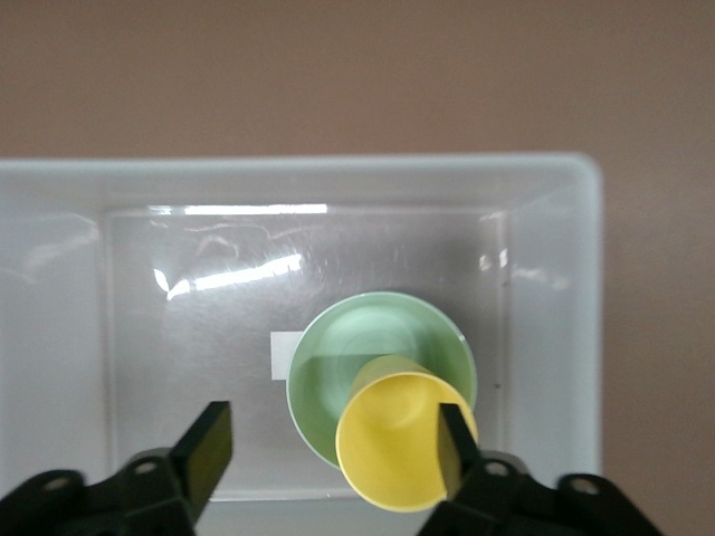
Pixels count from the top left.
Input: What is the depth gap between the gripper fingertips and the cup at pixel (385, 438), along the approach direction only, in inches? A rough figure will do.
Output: 5 inches
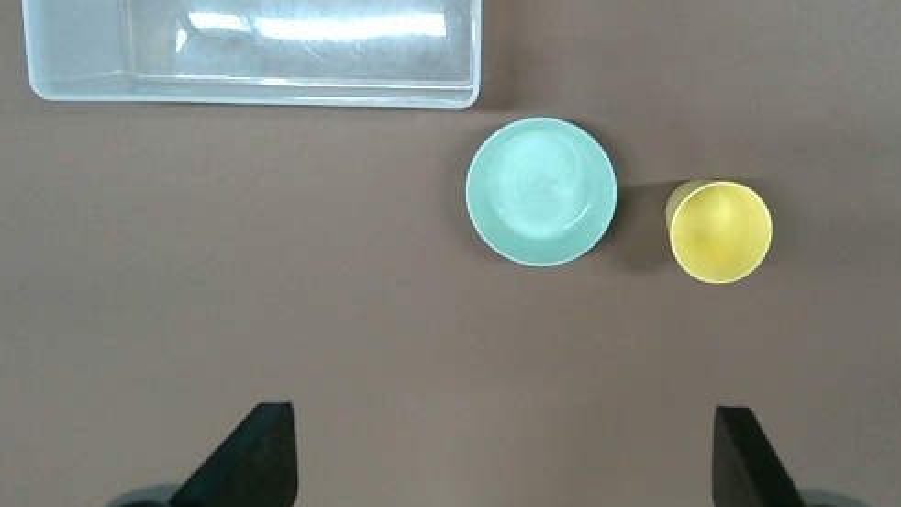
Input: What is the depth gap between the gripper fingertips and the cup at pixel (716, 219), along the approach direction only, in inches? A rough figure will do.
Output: 16 inches
